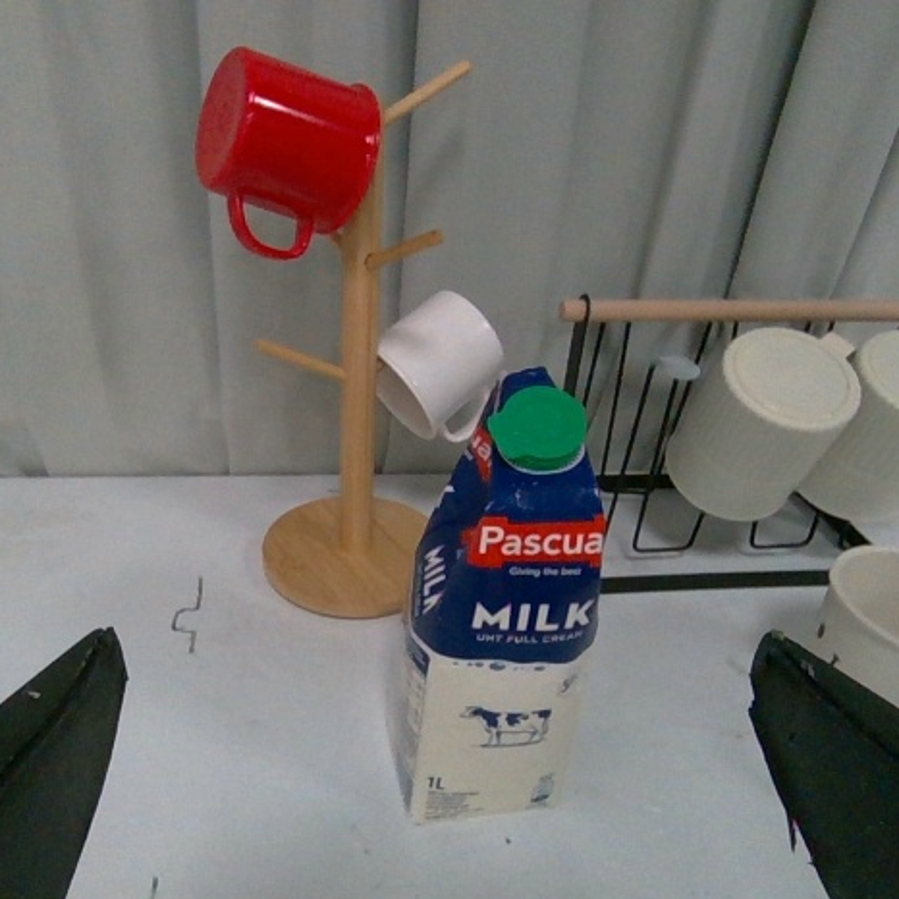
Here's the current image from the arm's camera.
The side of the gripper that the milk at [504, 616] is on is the right.
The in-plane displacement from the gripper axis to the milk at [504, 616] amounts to 48 mm to the right and 119 mm down.
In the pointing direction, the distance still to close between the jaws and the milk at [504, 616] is 144 mm.
